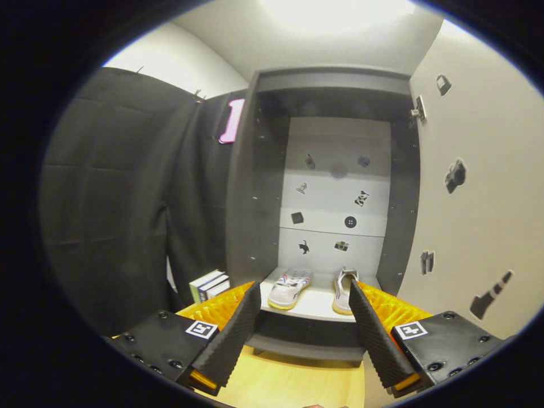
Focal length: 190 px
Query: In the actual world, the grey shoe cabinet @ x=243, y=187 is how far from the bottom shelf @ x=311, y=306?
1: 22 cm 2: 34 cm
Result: 2
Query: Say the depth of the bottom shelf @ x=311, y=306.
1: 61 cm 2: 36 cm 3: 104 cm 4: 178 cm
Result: 2
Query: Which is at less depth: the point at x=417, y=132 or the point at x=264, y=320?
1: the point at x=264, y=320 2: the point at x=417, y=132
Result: 2
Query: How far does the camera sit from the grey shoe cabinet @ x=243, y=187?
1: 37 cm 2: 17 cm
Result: 1
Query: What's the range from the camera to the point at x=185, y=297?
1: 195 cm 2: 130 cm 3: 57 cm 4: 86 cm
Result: 4
